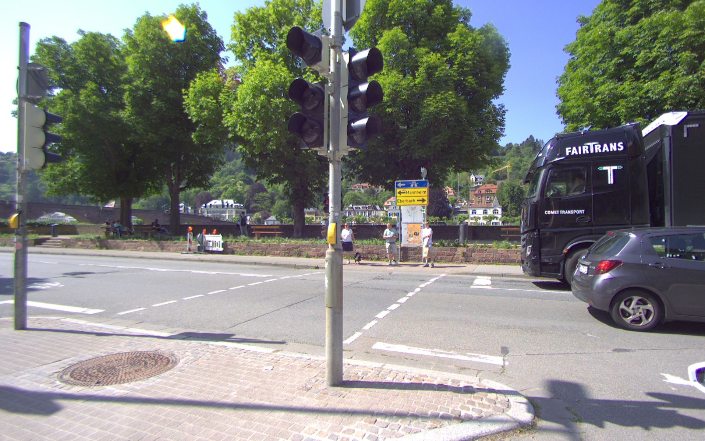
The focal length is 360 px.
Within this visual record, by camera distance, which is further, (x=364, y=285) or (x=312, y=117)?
(x=364, y=285)

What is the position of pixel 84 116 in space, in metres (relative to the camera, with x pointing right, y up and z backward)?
(-17.17, 6.36, -23.37)

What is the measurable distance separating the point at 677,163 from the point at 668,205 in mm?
927

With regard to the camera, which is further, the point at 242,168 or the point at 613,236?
the point at 242,168

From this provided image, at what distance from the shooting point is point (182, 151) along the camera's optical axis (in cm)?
2856

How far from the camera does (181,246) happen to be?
21.3 m

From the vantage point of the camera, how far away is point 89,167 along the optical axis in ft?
91.0

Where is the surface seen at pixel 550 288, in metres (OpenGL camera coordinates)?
(3.15, -1.04, -5.73)

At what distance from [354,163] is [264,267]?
10.1 m

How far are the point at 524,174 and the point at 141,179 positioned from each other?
2911 cm

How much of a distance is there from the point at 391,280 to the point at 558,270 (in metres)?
4.72

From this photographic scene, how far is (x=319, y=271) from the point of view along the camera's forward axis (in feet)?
40.7

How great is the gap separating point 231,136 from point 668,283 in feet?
71.4

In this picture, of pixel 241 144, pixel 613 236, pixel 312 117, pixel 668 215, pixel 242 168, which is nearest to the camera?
pixel 312 117

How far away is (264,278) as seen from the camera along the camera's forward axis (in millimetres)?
9984

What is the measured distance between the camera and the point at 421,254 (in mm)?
14692

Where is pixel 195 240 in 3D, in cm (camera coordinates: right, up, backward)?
(-910, -114, -2101)

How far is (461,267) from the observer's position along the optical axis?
43.3 feet

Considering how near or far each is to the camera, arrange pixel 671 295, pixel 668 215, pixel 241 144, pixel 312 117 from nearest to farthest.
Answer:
pixel 312 117 → pixel 671 295 → pixel 668 215 → pixel 241 144

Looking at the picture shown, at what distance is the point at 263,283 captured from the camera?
30.4ft

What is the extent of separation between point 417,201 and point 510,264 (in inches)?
183

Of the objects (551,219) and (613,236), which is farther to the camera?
(551,219)

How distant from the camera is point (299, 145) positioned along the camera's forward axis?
3260 millimetres
